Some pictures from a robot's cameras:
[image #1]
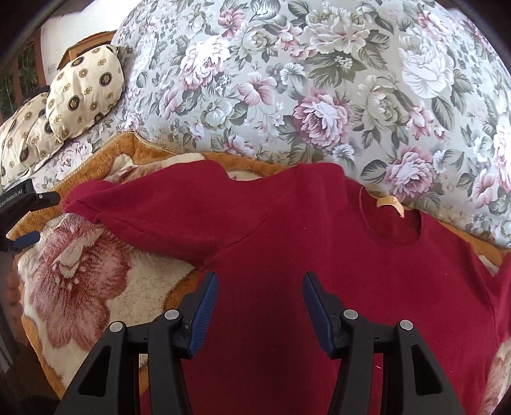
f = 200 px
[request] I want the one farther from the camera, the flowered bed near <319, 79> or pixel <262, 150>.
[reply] pixel <262, 150>
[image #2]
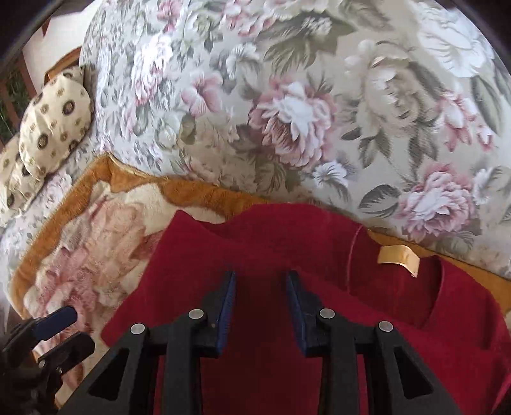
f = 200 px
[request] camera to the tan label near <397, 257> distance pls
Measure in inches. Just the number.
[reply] 5
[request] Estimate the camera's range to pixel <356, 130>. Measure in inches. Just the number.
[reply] 5
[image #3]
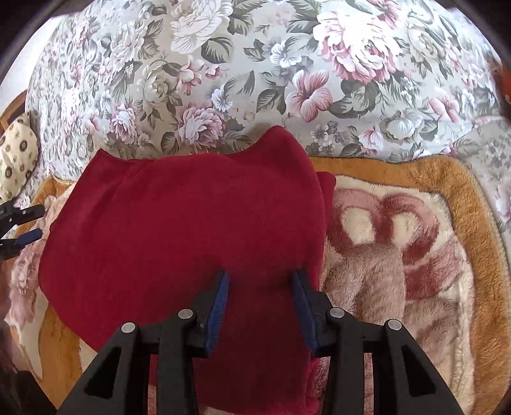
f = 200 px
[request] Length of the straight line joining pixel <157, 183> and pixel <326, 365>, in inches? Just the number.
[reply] 8
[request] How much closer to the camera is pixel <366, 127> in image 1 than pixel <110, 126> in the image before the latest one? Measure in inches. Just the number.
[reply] 3
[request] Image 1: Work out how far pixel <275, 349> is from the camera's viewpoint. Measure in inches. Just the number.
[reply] 4
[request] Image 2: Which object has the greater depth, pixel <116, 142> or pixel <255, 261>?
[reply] pixel <116, 142>
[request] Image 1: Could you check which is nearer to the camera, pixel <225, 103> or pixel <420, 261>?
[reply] pixel <420, 261>
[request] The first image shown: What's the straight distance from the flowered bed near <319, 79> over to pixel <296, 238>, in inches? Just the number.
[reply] 9
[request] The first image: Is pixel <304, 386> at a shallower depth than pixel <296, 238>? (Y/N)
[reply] Y
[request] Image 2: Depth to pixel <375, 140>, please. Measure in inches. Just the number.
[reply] 5
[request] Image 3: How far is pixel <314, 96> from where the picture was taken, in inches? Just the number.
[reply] 8
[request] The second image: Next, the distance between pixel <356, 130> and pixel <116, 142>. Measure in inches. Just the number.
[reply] 17
